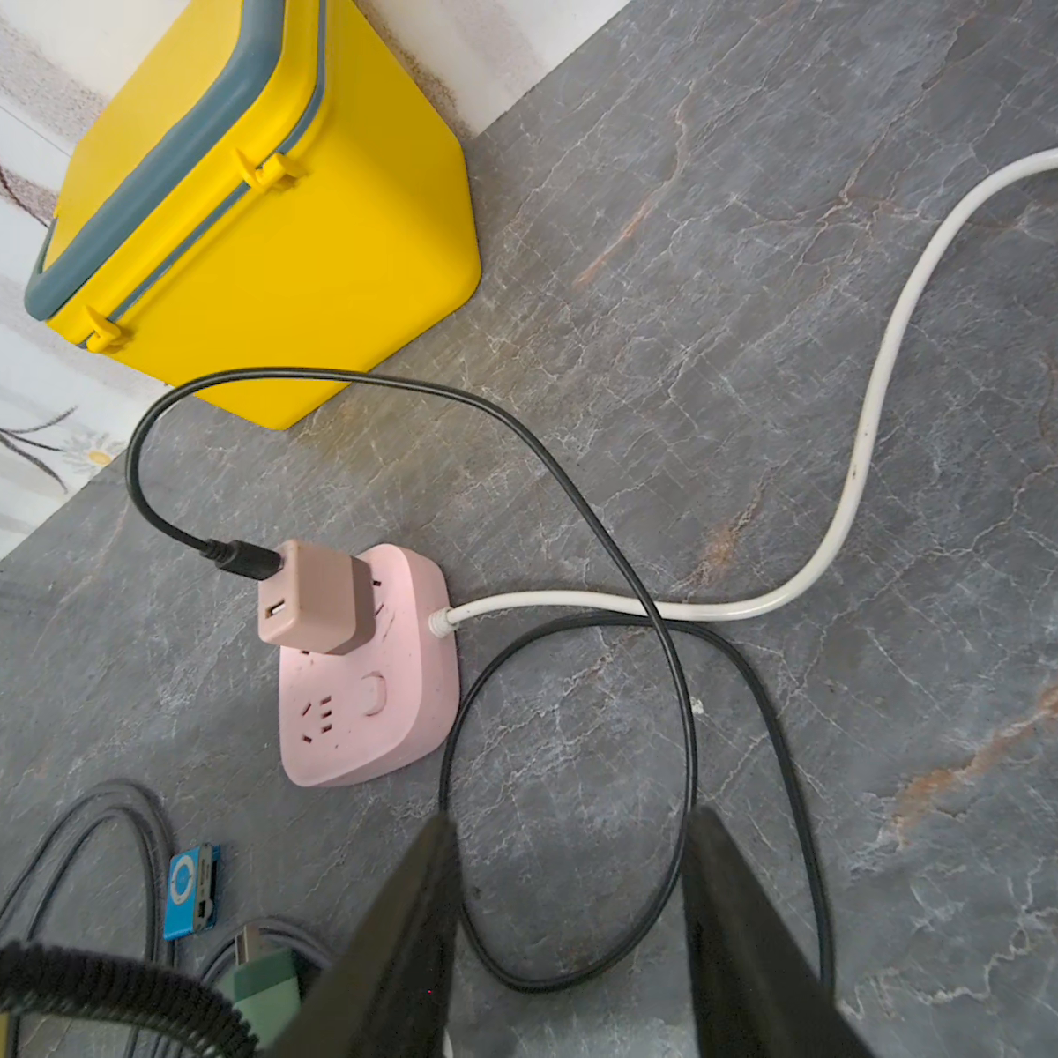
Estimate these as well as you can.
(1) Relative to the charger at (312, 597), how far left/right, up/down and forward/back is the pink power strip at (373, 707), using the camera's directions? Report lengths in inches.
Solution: right 1.0 inches, down 1.8 inches, forward 0.2 inches
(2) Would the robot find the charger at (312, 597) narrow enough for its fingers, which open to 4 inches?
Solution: yes
